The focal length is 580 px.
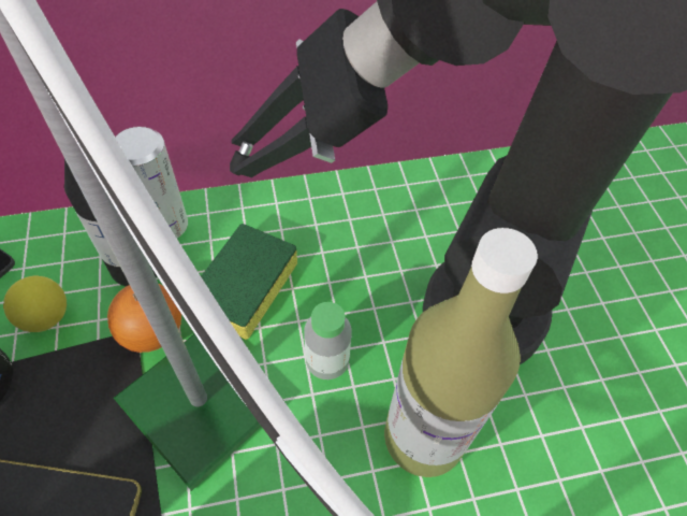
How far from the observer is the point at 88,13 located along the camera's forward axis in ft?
8.17

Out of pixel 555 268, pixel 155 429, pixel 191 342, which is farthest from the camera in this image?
pixel 191 342

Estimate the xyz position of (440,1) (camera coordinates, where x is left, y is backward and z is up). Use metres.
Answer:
(-0.067, -0.404, 0.177)

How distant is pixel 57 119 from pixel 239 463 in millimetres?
373

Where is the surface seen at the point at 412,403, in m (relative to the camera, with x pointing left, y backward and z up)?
(-0.050, -0.421, -0.105)

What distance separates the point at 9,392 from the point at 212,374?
0.646ft

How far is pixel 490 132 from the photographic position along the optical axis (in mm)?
2140

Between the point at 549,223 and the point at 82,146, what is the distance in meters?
0.32

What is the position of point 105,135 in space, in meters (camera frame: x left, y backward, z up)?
(0.098, -0.239, 0.050)

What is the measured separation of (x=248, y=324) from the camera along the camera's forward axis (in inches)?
22.97

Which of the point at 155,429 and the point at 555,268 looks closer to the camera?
the point at 555,268

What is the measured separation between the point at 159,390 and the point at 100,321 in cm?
11.6

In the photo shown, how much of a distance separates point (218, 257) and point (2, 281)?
0.790 ft

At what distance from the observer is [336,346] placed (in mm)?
527

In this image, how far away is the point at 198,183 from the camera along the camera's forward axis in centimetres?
196.1

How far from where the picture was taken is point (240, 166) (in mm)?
598

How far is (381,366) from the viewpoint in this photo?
589mm

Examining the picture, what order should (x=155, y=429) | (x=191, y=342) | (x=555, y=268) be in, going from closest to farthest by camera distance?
(x=555, y=268) < (x=155, y=429) < (x=191, y=342)

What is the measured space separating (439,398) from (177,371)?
21.9 centimetres

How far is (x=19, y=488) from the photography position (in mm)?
503

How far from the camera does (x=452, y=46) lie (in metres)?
0.42
